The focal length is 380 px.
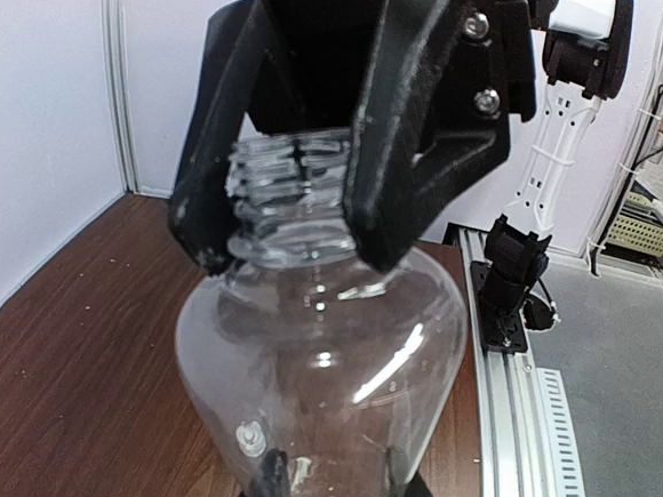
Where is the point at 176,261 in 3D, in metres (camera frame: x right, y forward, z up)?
(-0.248, 0.583, -0.019)

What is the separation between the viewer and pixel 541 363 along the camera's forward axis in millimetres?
458

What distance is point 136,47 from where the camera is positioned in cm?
63.5

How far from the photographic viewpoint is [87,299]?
490 millimetres

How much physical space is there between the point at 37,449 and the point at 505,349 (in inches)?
23.19

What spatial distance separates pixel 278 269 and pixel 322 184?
0.054ft

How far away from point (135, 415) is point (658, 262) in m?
1.118

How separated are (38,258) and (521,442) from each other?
0.793m

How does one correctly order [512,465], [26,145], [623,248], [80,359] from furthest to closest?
[623,248], [26,145], [80,359], [512,465]

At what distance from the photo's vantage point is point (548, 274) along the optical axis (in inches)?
24.90

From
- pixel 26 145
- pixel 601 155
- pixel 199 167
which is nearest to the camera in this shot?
pixel 199 167

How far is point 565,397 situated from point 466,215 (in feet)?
1.330

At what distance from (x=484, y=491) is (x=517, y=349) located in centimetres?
21.4

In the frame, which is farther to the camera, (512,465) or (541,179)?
(541,179)

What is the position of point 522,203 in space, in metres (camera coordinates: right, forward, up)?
(0.238, 0.438, 0.057)

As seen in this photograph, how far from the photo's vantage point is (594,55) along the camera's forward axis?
31.2cm

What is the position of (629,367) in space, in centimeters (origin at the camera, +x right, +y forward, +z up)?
(46.2, 45.2, -17.8)

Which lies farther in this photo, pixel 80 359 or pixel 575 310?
pixel 575 310

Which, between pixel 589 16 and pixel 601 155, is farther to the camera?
pixel 601 155

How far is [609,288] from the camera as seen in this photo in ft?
2.015

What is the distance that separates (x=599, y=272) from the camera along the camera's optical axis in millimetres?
655

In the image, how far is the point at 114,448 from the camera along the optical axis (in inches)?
12.53

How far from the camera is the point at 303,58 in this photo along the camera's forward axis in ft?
0.369
